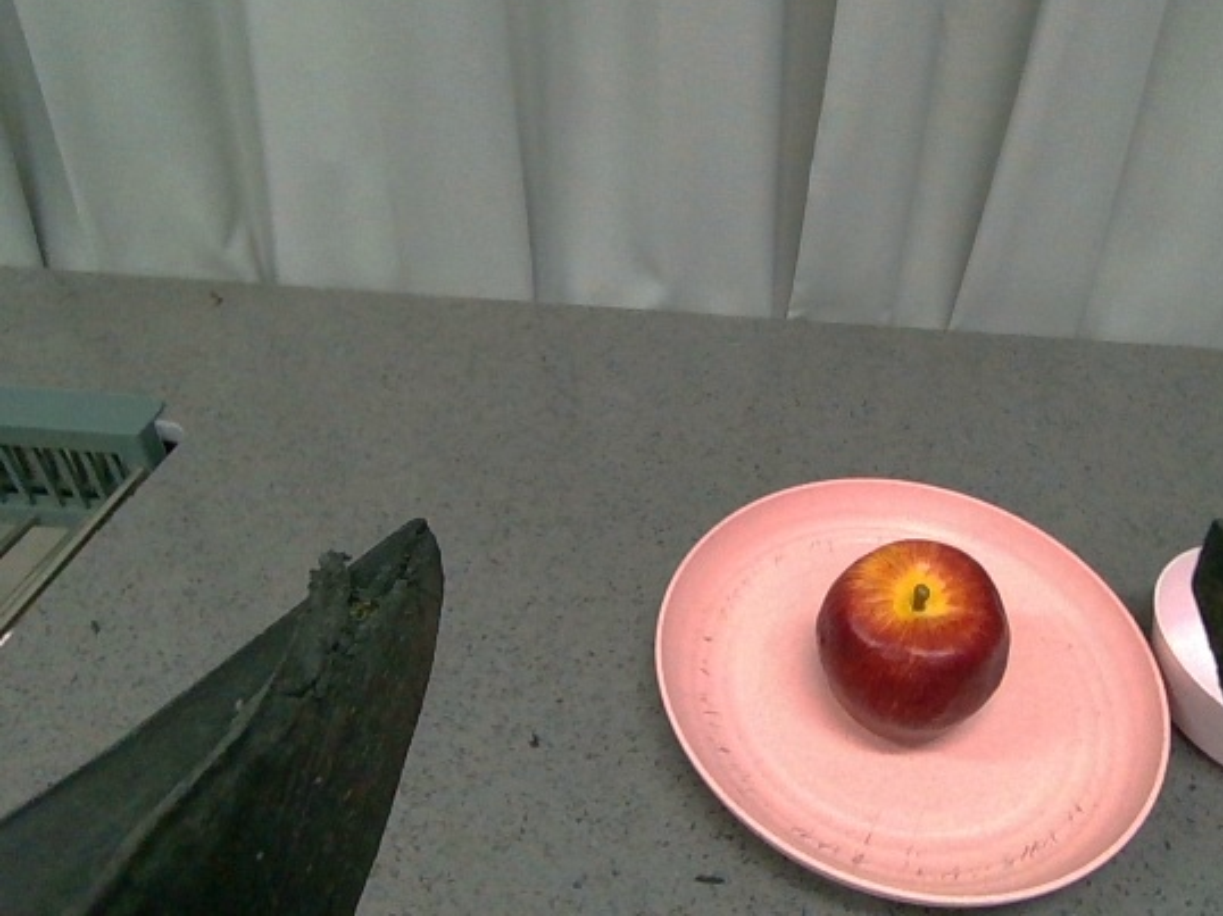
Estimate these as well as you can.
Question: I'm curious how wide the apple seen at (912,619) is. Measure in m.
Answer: about 0.080 m

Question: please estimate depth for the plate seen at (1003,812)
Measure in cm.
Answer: about 37.2 cm

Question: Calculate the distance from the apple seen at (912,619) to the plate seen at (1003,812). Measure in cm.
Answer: about 9.0 cm

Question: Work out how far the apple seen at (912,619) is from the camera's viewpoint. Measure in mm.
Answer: about 368 mm

